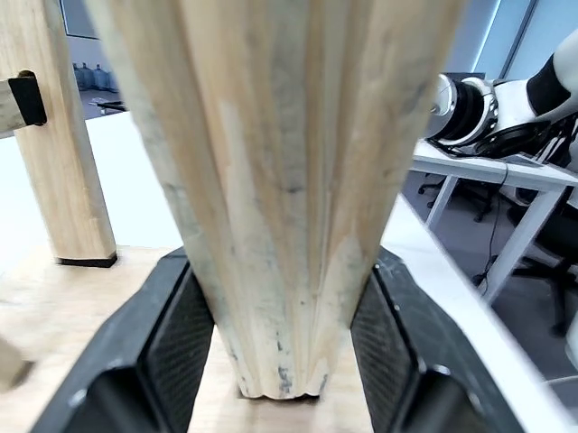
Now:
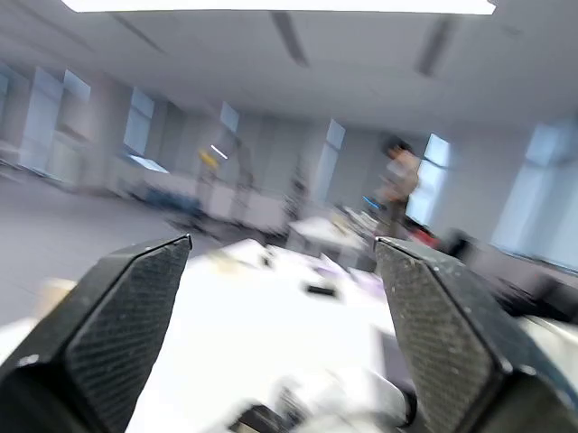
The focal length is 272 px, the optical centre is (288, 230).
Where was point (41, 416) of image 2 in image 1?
on the gripper
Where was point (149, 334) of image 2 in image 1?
on the gripper
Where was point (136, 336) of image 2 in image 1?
on the gripper
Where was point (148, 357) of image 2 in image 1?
on the gripper
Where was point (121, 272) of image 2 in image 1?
on the gripper
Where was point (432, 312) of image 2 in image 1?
on the gripper
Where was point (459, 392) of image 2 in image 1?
on the gripper
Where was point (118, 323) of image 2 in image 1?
on the gripper
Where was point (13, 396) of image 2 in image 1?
on the gripper
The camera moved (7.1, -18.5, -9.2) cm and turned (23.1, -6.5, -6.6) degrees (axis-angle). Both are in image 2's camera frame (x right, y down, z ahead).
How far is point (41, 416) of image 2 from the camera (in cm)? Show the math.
Same point in image 1: it moves with the camera, so can't triangulate
Depth ~ 4.1 cm
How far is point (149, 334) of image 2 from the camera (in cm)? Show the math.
Same point in image 1: it moves with the camera, so can't triangulate
Depth ~ 7.2 cm
